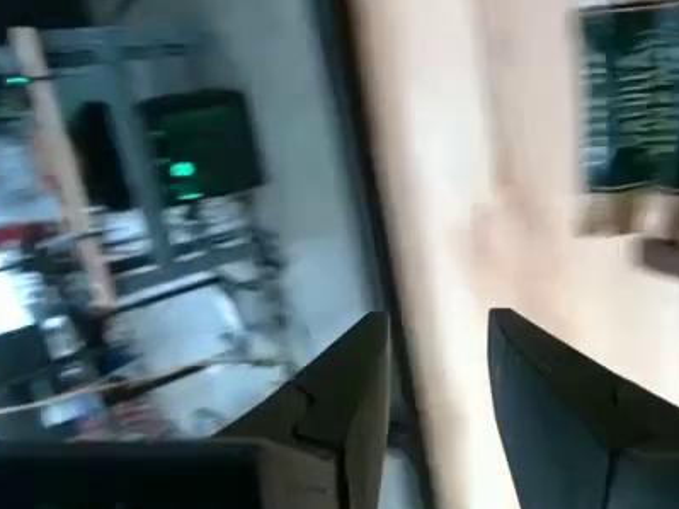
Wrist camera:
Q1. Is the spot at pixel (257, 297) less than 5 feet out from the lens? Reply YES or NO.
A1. NO

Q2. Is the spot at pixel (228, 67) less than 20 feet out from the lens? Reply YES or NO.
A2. YES

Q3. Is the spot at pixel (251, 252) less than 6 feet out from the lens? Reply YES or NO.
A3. NO

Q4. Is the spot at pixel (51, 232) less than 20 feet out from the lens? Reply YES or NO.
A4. YES

